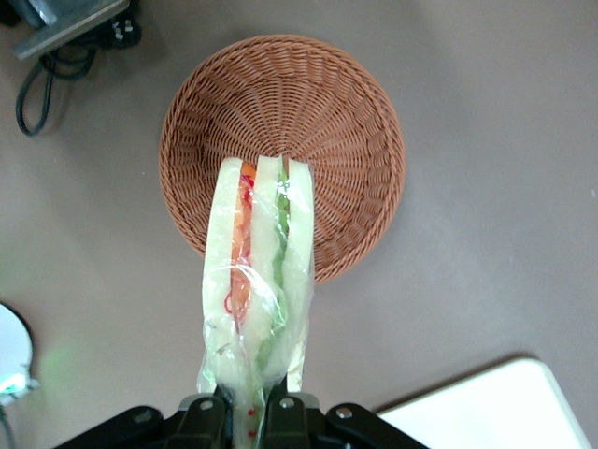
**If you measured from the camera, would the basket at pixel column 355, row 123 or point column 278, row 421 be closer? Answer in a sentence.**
Point column 278, row 421 is closest.

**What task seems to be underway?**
Placing a wrapped sandwich in a basket

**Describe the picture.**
A black gripper holds a plastic-wrapped sandwich in front of a round woven basket on a grey surface, with a white object at the lower right and a black cable at the upper left.

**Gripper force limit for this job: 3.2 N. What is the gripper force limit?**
3.2 N

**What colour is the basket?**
The basket is reddish brown.

